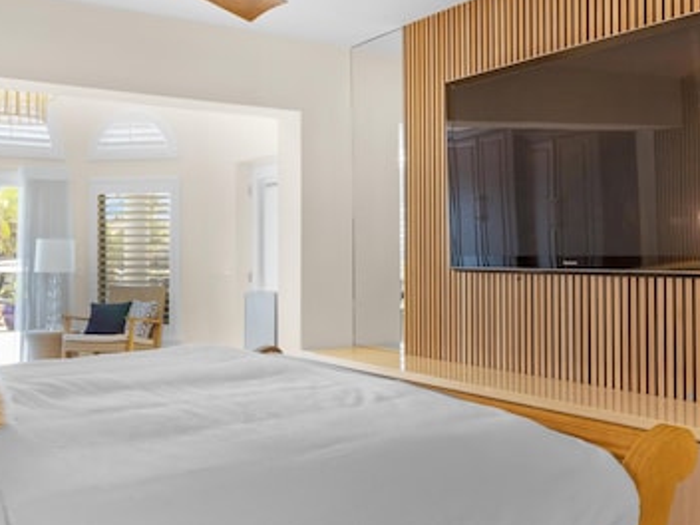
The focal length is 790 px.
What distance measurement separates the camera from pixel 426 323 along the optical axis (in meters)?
4.51

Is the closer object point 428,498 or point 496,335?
point 428,498

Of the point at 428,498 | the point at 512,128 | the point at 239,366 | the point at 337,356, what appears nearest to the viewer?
the point at 428,498

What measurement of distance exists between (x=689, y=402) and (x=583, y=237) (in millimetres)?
784

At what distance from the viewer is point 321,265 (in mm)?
4937

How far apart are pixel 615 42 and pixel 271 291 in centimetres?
402

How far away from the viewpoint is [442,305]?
439cm

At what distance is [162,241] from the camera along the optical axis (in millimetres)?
7080

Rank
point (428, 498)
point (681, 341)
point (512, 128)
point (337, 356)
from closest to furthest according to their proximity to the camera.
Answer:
point (428, 498), point (681, 341), point (512, 128), point (337, 356)

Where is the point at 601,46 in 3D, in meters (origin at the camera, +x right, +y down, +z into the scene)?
(1.04, -0.89, 3.24)

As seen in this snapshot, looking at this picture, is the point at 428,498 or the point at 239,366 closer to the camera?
the point at 428,498

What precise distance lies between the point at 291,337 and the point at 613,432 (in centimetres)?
314

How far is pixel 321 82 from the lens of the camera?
496 centimetres

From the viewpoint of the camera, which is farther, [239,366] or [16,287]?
[16,287]

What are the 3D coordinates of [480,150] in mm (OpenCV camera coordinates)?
(647, -558, 3914)

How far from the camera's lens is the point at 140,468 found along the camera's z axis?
1.45 metres

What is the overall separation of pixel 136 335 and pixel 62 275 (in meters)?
1.00

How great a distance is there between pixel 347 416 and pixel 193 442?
1.28 ft

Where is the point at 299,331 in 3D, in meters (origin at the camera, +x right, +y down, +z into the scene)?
(-0.31, 0.42, 4.88)

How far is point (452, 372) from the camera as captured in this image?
12.8 ft

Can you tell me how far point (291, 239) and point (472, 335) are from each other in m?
1.39

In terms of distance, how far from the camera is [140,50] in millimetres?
4330

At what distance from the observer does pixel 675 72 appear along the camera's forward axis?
2.94 m
